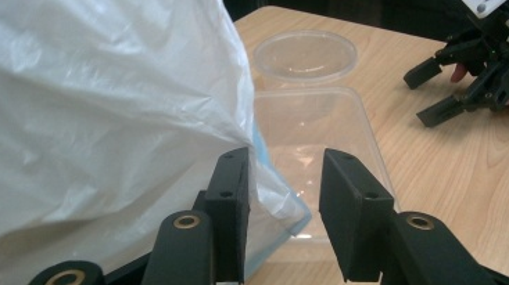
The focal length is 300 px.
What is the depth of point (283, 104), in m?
0.324
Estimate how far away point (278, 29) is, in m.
0.543
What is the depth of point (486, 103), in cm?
29.0
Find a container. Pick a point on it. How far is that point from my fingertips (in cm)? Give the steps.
Where the fingertips would meet: pixel (283, 184), depth ≈ 11.4 cm
Container: pixel (304, 58), depth ≈ 39.4 cm
Forward = object depth - fingertip depth = 39.4 - 11.4 = 28.0 cm
Right of the fingertips ≈ 5.1 cm
Down from the fingertips ≈ -14.7 cm
Total distance = sqrt(forward^2 + right^2 + down^2) = sqrt(28.0^2 + 5.1^2 + (-14.7)^2) = 32.0 cm
